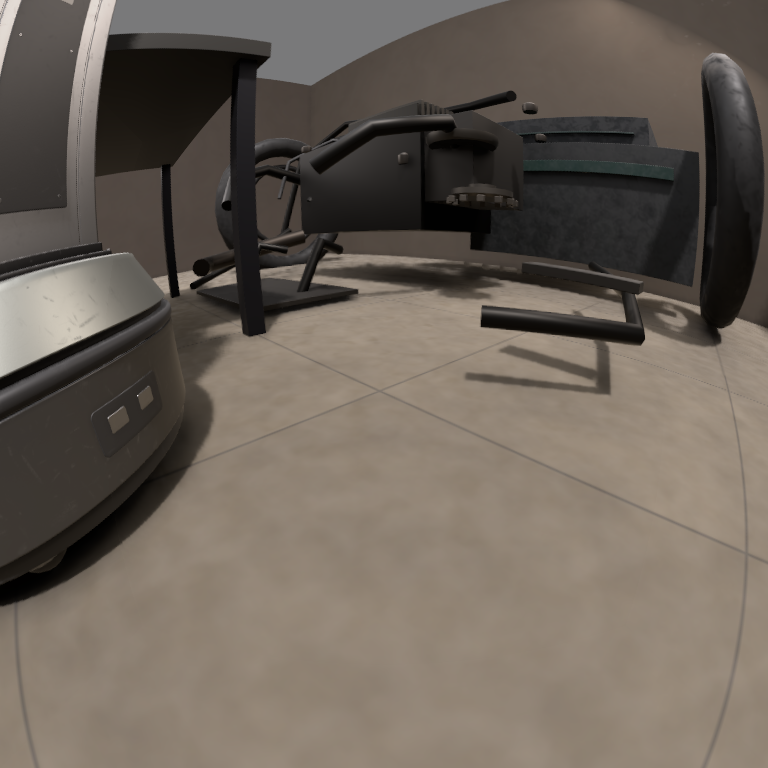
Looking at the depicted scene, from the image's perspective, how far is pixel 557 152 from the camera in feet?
4.49

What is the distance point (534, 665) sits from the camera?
0.17 meters

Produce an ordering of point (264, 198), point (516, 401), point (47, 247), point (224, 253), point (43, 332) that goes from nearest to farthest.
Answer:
point (43, 332) → point (47, 247) → point (516, 401) → point (224, 253) → point (264, 198)

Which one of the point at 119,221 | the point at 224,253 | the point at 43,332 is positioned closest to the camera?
the point at 43,332

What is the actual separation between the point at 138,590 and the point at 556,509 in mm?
389

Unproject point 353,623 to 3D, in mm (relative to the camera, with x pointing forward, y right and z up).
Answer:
(213, -22, -169)

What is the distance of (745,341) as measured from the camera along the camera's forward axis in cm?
95.7

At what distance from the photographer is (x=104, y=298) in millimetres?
247

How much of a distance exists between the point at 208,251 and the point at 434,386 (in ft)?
13.88

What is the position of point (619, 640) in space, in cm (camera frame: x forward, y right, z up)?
(17.1, 17.0, -18.5)

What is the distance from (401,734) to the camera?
13.6 centimetres

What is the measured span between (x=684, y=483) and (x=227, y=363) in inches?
31.79

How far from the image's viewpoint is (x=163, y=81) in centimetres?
57.6

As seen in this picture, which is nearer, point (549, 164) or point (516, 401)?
point (516, 401)

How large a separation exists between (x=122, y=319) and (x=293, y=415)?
279 millimetres

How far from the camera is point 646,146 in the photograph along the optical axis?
3.404ft

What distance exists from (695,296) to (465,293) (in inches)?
70.53

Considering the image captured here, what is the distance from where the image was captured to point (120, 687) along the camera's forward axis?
131 millimetres

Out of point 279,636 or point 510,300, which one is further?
point 510,300

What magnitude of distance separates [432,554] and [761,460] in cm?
53.6

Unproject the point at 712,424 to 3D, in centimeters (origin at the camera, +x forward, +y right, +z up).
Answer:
(42.2, 55.7, -6.9)

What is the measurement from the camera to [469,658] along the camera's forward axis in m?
0.18

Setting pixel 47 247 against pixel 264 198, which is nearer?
pixel 47 247
